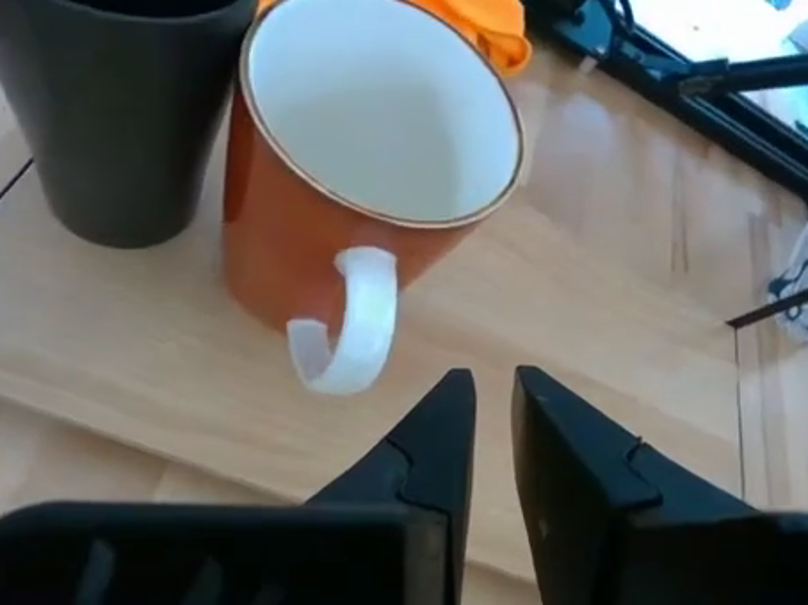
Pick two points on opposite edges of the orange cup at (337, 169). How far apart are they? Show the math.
Physical size ≈ 13.6 cm
Edges: (242, 301), (444, 22)
Size in pixels = √((444 − 242)² + (301 − 22)²) = 344 px
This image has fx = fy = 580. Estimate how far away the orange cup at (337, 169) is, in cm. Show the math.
Distance from the camera = focal length × physical size ÷ size in pixels = 580 × 13.6 ÷ 344 = 22.9 cm
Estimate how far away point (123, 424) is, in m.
0.216
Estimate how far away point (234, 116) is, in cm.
16.6
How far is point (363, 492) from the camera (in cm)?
6.0
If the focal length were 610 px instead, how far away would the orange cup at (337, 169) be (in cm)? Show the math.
Distance from the camera = focal length × physical size ÷ size in pixels = 610 × 13.6 ÷ 344 = 24.1 cm
